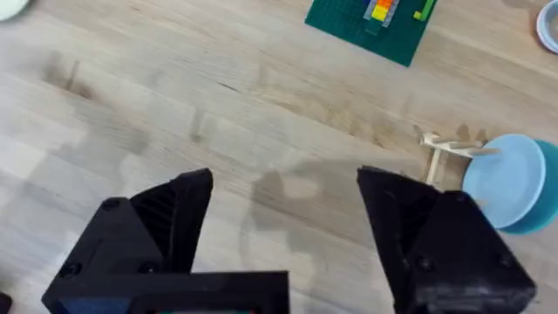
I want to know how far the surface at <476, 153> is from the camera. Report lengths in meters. 0.420
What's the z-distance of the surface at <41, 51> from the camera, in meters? 0.454
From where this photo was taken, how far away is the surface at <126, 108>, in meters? 0.447
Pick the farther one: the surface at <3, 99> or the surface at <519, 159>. surface at <3, 99>
